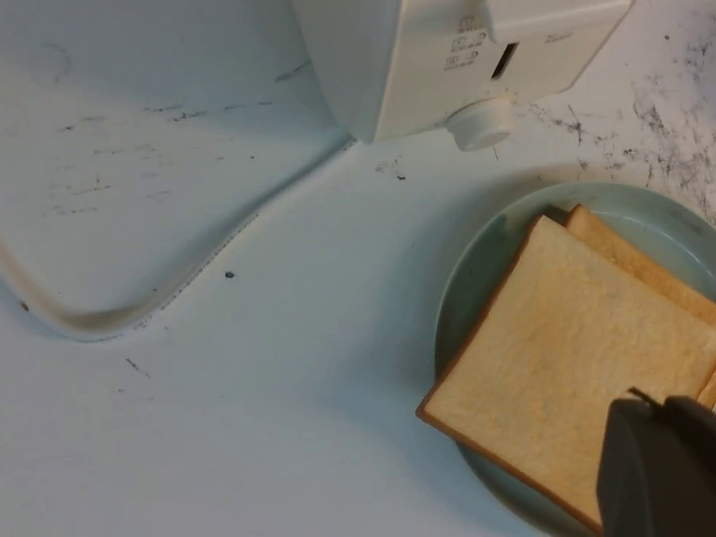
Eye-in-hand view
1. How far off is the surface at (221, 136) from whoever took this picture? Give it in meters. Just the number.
0.352
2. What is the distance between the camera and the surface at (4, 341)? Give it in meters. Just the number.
0.322
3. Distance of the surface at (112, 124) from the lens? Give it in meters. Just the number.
0.347
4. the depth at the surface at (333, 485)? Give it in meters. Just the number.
0.328
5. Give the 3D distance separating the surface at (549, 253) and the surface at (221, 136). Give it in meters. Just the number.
0.176
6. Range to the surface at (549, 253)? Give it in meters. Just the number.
0.326
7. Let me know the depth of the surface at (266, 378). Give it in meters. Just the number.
0.333
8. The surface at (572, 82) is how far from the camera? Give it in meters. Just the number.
0.330
